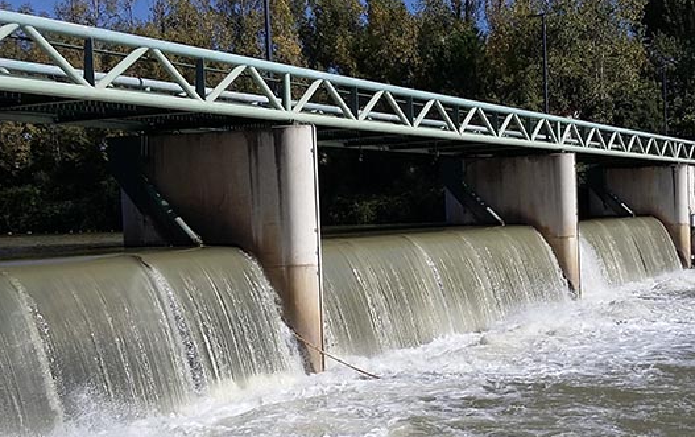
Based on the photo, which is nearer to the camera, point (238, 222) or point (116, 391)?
point (116, 391)

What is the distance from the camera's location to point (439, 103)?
19934 mm

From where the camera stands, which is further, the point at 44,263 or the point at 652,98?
the point at 652,98

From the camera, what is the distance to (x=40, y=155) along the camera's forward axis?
47.5 meters

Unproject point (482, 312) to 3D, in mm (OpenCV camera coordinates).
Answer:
(2843, 1982, 19690)

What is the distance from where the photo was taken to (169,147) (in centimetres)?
1582

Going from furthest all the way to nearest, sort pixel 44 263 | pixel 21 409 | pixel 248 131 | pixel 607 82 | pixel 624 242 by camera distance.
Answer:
pixel 607 82 → pixel 624 242 → pixel 248 131 → pixel 44 263 → pixel 21 409

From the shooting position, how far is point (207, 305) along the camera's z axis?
12.7 meters

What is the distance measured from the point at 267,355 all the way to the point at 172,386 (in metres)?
2.24

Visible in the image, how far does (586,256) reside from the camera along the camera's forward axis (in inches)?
1065

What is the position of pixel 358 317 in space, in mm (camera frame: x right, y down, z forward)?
(180, 1698, 15896)

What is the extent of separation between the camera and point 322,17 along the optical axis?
193 ft

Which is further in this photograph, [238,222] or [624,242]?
[624,242]

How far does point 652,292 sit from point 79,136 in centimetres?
3018

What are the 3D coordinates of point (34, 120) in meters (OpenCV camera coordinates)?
(-4.93, -1.54, 14.44)

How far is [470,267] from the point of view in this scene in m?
20.0

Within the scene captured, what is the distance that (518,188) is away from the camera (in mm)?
26494

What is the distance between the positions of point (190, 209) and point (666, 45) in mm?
41131

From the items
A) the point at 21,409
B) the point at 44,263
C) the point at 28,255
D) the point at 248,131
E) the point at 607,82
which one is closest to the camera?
the point at 21,409

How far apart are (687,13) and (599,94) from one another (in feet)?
38.3

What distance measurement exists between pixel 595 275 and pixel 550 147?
422 centimetres

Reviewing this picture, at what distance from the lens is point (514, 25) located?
4607 cm

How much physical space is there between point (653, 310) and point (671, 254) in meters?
12.3
